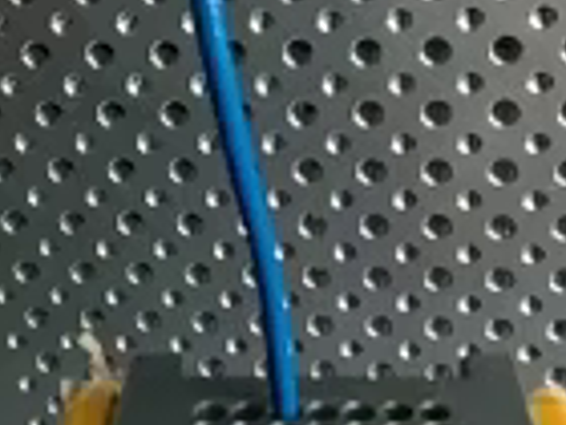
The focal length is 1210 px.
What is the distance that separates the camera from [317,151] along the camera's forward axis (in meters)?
0.38

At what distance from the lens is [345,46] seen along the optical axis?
0.35 m

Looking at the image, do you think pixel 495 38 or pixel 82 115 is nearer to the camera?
pixel 495 38

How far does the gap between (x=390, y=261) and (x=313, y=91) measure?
0.07 metres

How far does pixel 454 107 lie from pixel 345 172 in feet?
0.13

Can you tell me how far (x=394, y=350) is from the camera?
0.41m

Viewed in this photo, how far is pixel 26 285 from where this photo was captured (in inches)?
16.52

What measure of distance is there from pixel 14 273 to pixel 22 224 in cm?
1.9

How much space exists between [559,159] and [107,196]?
0.472 ft

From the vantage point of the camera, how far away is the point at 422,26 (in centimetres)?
34.9

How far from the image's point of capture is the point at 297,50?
0.36 meters

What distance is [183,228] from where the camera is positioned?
1.312 ft

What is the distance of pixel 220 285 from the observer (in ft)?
1.34

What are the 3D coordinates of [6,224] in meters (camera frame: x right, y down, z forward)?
(-0.092, 0.004, 0.408)

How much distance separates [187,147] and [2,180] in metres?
0.07

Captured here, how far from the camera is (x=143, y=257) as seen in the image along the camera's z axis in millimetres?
406

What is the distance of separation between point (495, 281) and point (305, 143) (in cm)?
7.9

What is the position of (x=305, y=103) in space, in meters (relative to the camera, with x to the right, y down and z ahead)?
(0.007, -0.033, 0.370)

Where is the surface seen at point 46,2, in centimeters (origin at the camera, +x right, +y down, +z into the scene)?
(-6.9, -6.2, 36.1)
